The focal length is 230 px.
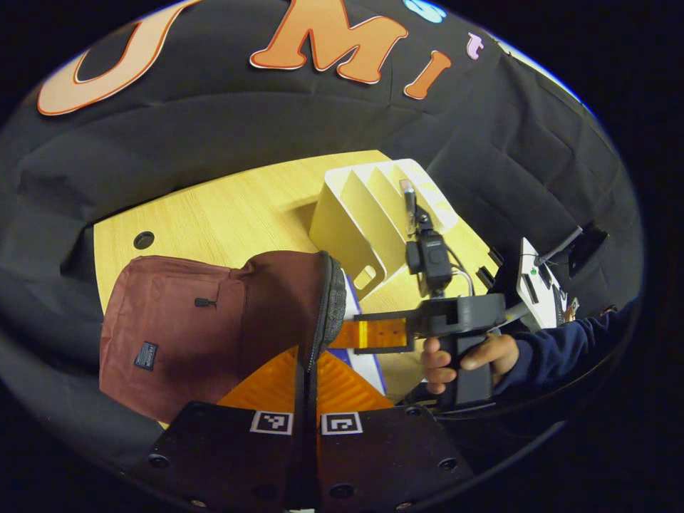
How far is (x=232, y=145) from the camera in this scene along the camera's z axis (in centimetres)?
46.4

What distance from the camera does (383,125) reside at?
0.708 metres

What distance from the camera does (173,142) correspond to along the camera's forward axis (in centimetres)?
33.2

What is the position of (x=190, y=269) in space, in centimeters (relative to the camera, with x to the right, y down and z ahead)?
(-24.7, 2.4, 31.5)

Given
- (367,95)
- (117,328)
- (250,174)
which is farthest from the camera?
(250,174)

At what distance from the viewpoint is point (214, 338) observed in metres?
0.289

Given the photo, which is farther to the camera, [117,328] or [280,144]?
[280,144]

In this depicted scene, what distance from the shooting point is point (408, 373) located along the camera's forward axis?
425mm

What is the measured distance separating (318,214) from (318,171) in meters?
0.339

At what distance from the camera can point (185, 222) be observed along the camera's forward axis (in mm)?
461

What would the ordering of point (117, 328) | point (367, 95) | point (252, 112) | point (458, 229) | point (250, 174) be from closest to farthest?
point (117, 328) < point (252, 112) < point (367, 95) < point (250, 174) < point (458, 229)

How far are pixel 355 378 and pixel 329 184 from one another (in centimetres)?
39.2

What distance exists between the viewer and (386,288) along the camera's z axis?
0.539m

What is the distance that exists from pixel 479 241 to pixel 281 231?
767 mm

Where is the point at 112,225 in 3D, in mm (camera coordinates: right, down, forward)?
(-602, -103, 371)

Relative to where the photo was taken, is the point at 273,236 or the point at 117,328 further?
the point at 273,236

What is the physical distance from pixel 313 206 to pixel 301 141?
24.6 cm

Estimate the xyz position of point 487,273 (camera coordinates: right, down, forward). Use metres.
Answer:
(0.529, 0.065, 0.699)

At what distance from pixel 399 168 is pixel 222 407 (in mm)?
658

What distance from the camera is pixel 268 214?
0.558 meters

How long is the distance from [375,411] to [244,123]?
1.918 feet

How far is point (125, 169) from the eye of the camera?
0.967 ft

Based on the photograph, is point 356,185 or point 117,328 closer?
point 117,328
